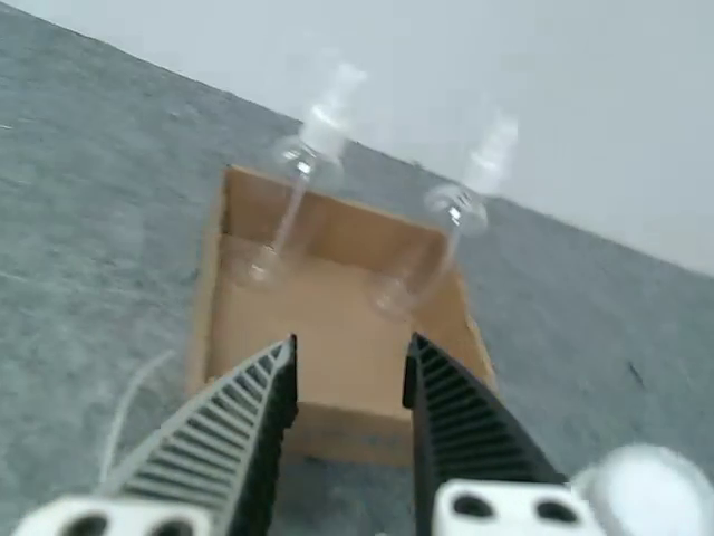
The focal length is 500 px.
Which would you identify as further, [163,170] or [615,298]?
[615,298]

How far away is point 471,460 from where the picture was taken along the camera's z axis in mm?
93

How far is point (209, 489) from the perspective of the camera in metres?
0.081

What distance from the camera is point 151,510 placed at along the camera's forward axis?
0.235 ft

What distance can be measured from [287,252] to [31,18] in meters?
0.348

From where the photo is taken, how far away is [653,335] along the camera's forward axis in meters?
0.551

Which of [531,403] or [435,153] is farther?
[435,153]

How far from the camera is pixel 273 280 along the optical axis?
0.380 meters

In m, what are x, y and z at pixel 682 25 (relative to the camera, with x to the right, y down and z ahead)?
(0.328, -0.248, 0.501)

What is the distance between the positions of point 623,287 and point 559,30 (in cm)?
29.5

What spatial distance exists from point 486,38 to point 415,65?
7.6 centimetres

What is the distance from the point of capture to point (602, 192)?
2.131ft

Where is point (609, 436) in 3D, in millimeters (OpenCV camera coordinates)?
(212, 135, 418)

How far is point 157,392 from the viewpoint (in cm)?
28.4

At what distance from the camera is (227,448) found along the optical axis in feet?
0.294

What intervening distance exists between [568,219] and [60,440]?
62.9cm
